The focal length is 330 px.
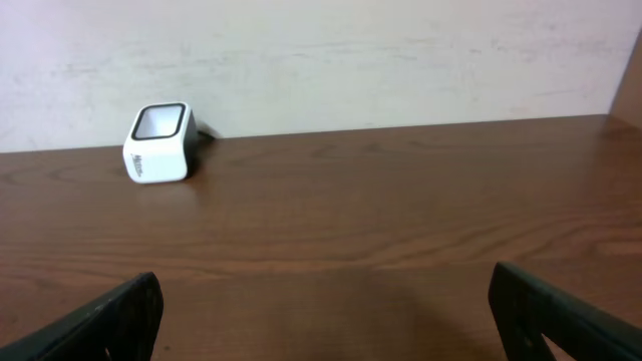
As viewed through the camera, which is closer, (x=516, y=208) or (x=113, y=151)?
(x=516, y=208)

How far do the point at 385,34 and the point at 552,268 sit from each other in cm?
40.3

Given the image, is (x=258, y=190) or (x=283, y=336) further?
(x=258, y=190)

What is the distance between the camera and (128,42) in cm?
52.7

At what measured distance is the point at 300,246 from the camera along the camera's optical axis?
34.6 cm

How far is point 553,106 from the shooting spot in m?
0.587

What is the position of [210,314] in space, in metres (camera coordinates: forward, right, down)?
(0.280, -0.093, 0.117)

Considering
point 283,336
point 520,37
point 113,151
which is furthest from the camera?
point 113,151

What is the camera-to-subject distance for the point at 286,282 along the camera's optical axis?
305mm

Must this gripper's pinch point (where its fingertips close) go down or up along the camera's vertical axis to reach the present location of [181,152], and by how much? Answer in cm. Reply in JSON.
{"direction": "up", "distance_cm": 7.2}

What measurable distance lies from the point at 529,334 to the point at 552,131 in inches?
23.28

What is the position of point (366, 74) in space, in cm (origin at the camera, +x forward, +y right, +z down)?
(55.6, 8.3, -17.9)

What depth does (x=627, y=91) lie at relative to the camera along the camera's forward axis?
0.555 meters

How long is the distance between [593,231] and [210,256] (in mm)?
401

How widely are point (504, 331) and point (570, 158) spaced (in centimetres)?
49.5

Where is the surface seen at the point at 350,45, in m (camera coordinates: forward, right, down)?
(0.531, 0.053, -0.219)

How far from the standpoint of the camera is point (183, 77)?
0.556 meters

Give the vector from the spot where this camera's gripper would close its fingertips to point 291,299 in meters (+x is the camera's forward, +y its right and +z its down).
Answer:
(0.193, -0.023, 0.072)

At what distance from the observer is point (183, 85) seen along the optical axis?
1.848ft

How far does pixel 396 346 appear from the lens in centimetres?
24.4

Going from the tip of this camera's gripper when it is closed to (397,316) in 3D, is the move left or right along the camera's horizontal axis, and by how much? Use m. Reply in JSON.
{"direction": "right", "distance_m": 0.065}

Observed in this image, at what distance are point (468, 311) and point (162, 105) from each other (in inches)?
19.90

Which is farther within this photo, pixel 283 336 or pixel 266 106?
pixel 266 106

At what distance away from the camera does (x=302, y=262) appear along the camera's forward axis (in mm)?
326

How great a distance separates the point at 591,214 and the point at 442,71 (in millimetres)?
310

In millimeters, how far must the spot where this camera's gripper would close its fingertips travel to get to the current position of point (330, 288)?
212

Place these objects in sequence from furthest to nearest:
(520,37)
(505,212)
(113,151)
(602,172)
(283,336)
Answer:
1. (113,151)
2. (520,37)
3. (602,172)
4. (505,212)
5. (283,336)
